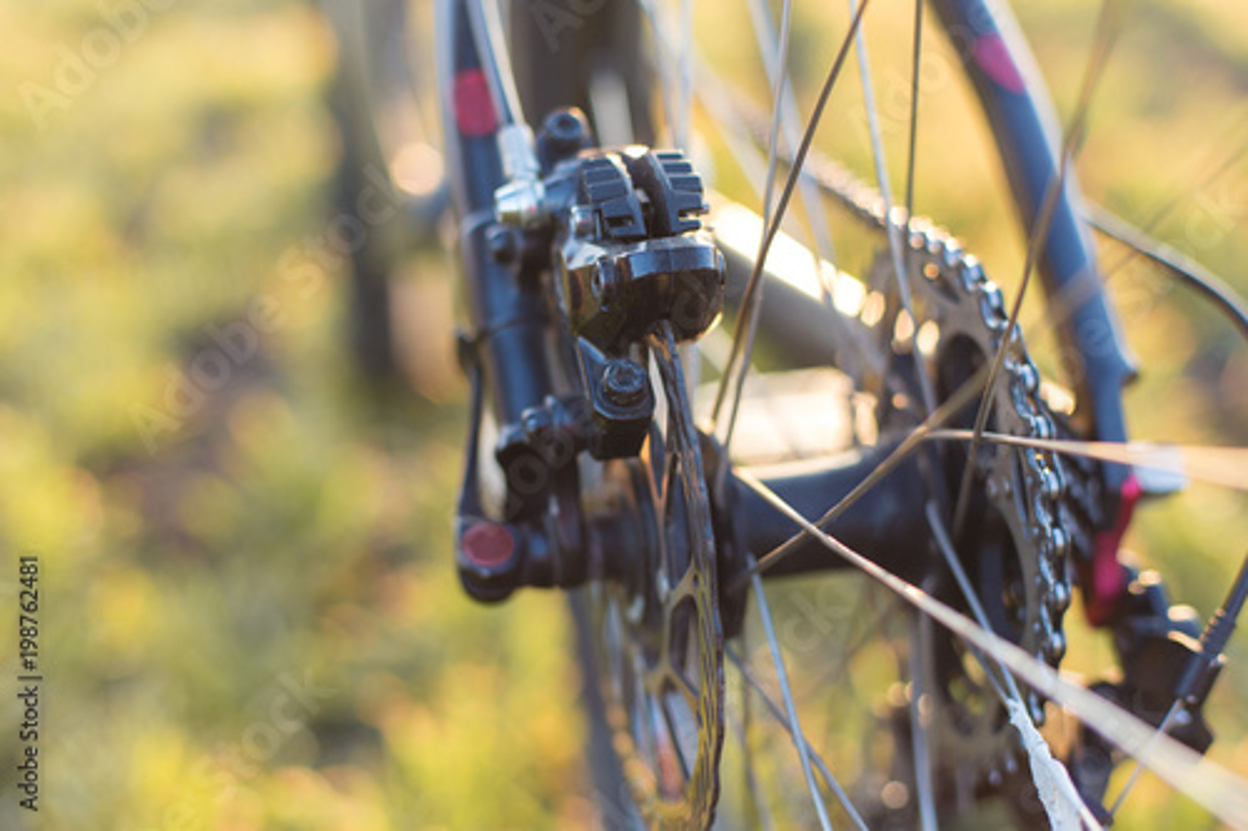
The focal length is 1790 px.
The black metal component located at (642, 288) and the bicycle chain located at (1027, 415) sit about 0.125 m from each other.
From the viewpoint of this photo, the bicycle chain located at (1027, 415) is 0.555 m away.
